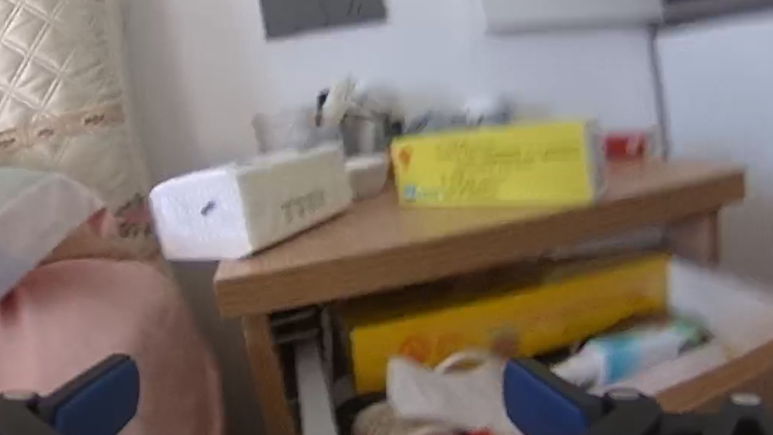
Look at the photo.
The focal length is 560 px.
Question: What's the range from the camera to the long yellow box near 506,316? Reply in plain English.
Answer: The long yellow box near 506,316 has a depth from the camera of 0.368 m.

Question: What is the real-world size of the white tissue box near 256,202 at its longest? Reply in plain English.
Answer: A ruler laid along the white tissue box near 256,202 would read about 0.155 m.

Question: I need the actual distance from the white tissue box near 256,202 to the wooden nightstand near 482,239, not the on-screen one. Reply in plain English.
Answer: The direct distance between the white tissue box near 256,202 and the wooden nightstand near 482,239 works out to 0.143 m.

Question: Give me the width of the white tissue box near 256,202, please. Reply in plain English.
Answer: In reality, the white tissue box near 256,202 is 0.055 m wide.

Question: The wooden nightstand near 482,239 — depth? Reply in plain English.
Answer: The depth of the wooden nightstand near 482,239 is 0.327 m.

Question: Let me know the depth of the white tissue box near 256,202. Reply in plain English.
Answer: In camera coordinates, the white tissue box near 256,202 has a depth of 0.356 m.

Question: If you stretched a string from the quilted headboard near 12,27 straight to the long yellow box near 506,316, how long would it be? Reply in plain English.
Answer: The distance from the quilted headboard near 12,27 to the long yellow box near 506,316 is 0.593 m.

